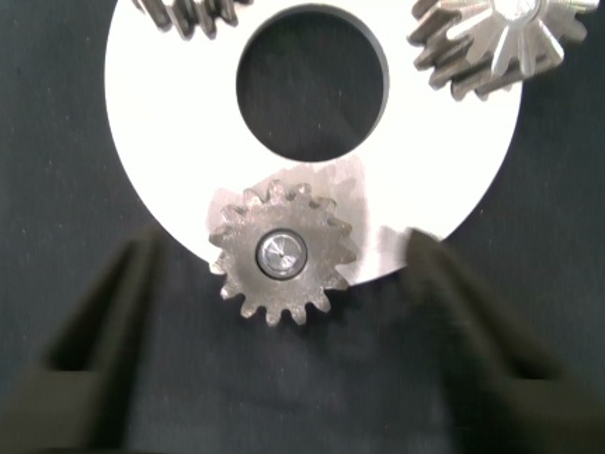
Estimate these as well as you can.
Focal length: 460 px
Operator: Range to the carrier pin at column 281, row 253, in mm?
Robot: ~126 millimetres
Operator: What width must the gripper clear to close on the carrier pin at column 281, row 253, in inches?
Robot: ~0.5 inches
